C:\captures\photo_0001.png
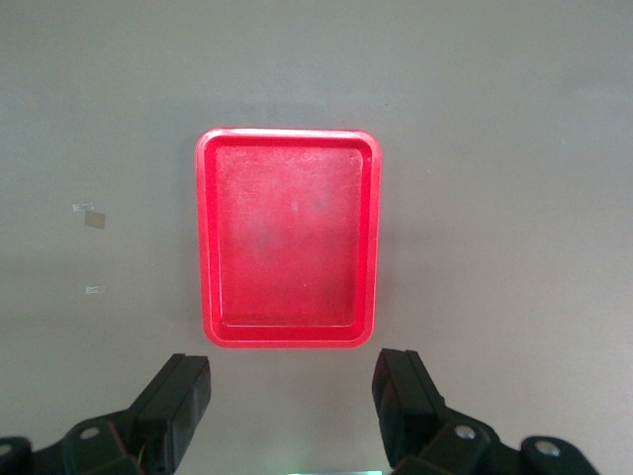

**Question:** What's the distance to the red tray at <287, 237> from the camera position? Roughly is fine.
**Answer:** 59 centimeters

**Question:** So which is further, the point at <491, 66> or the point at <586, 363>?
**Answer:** the point at <586, 363>

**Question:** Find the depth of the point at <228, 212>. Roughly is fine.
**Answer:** 58 centimeters

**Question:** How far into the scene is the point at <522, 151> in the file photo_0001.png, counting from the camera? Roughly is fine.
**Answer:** 58 centimeters

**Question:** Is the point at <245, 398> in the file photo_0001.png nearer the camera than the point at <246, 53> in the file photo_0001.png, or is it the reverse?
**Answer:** the point at <246, 53> in the file photo_0001.png

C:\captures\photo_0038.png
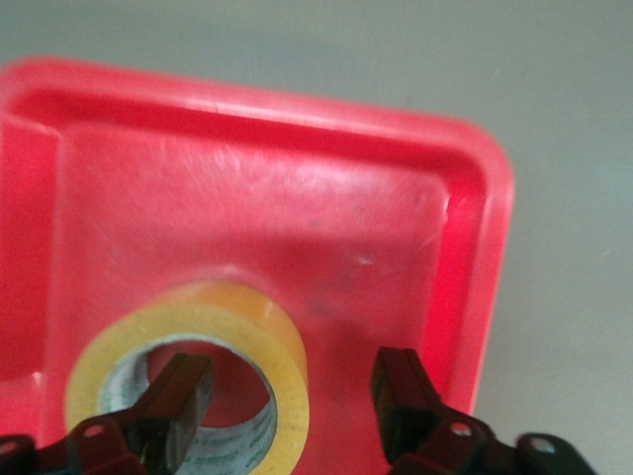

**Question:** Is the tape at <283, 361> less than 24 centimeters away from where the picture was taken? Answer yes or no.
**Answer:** yes

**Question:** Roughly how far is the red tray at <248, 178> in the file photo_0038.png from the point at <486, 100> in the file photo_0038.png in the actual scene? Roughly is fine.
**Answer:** 14 centimeters

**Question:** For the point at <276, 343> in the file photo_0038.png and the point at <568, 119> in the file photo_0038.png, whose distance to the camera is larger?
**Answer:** the point at <568, 119> in the file photo_0038.png

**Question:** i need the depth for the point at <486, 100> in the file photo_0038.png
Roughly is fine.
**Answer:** 22 centimeters

